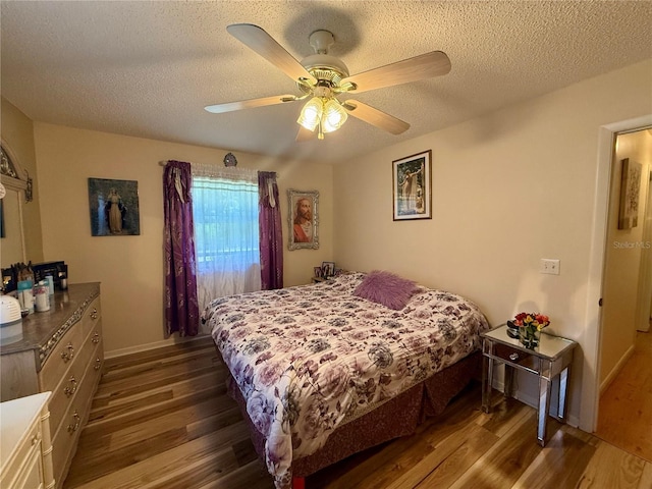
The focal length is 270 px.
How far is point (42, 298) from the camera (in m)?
1.653
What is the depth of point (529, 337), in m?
1.776
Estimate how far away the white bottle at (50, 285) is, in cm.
200.8
